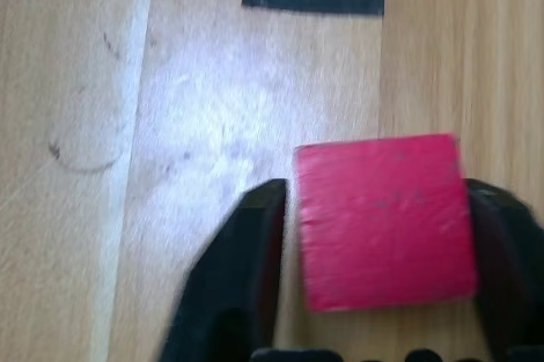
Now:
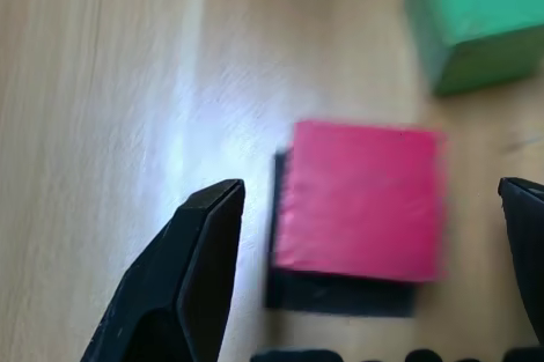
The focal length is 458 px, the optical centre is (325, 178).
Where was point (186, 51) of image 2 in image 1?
out of view
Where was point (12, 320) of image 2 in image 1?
[6, 32]
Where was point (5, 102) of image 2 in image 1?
out of view
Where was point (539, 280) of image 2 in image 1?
on the gripper
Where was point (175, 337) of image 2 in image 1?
on the gripper
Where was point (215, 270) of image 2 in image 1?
on the gripper
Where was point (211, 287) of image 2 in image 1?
on the gripper
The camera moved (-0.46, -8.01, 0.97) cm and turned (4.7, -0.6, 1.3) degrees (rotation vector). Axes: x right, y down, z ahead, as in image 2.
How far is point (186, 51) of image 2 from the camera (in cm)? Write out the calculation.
Same point in image 1: out of view, so can't triangulate
Depth by eye ≈ 17.2 cm
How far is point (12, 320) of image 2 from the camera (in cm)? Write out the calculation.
Same point in image 1: (6, 32)
Lens distortion: small
Without the rotation = (6, 32) rotated by (-4.7, 0.6, -1.3) degrees = (17, 80)
Shift in y = 80 − 320 = -240 px
Pixels from centre = 80 − 178 = -98 px
Depth = (focal length × move down − pixels from centre × move ahead) ÷ shift = (458 × (-8.01) − (-98) × 0.97) ÷ (-240) = (-3668.58 − (-95.06)) ÷ (-240) = -3573.52 ÷ (-240) = 14.9 cm
